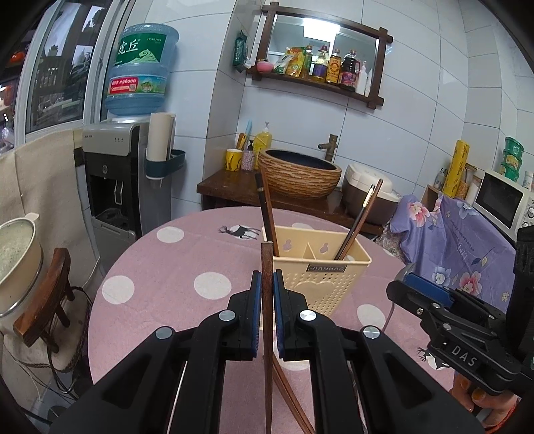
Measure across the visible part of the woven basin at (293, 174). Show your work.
Physical size ~ 32.8 cm
Edge pixels: (260, 165), (336, 185)
Apparent size = sqrt((336 - 260)**2 + (185 - 165)**2) = 79 px
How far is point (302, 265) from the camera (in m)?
0.228
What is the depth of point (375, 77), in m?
0.802
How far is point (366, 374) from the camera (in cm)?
5.1
